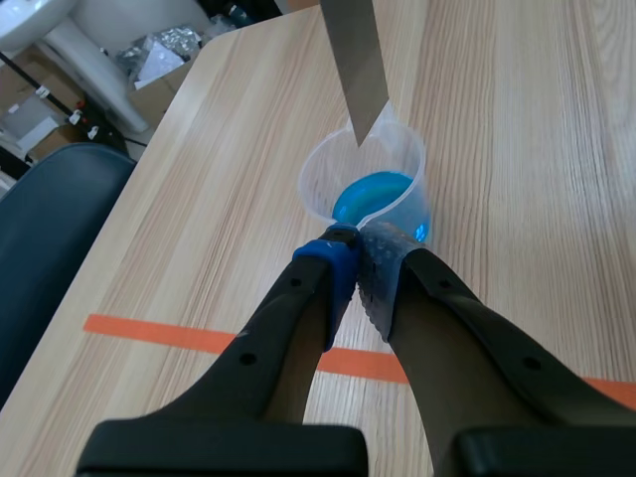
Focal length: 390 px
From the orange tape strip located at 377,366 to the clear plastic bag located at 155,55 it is 2343 millimeters.
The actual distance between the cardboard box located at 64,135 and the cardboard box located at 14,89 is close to 314 millimeters.
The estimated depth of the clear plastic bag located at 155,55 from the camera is 2110 millimeters.
